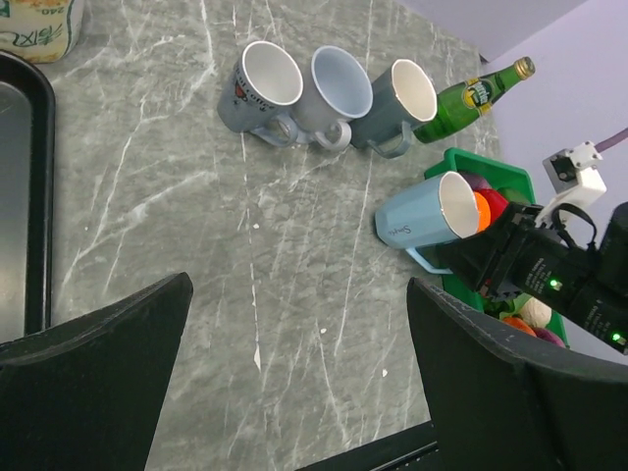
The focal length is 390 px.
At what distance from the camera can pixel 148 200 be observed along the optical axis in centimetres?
36.6

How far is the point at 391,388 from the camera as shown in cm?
48.3

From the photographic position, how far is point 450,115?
0.583 meters

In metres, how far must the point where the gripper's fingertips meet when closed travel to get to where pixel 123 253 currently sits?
0.253

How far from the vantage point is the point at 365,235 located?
51.9 cm

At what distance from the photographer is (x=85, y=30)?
0.369 metres

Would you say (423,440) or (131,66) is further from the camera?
(423,440)

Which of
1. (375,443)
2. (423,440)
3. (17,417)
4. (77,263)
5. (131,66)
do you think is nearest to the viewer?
(17,417)

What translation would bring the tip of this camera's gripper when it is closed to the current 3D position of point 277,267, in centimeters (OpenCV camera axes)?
(-3.4, 1.5, 28.0)

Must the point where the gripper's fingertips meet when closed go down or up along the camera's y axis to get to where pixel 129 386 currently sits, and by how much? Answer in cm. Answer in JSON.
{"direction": "down", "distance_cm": 2.2}

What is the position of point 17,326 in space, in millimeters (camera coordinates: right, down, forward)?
(-222, 66, 285)

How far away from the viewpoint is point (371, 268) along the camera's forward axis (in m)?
0.511

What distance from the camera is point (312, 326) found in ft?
1.435

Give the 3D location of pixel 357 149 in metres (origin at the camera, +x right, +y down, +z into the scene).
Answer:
(0.064, -0.127, 0.550)

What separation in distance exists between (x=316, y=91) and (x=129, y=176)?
8.06 inches

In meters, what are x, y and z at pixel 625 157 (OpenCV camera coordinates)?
(0.552, -0.142, 0.670)

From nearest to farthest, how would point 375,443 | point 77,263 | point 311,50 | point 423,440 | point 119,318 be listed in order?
point 119,318 < point 77,263 < point 375,443 < point 423,440 < point 311,50

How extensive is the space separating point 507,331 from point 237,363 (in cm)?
32.7

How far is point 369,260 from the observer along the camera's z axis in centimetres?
51.2

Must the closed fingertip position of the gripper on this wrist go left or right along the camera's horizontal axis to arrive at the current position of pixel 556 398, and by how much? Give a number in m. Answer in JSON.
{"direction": "right", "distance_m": 0.043}

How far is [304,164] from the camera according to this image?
48.8 centimetres

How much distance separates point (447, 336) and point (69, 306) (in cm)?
31.3

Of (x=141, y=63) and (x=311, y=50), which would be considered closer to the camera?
(x=141, y=63)

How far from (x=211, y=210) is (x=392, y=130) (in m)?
0.244

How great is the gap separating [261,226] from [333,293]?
0.120 m

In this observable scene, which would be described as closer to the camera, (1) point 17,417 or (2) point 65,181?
(1) point 17,417

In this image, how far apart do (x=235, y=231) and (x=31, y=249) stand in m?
0.178
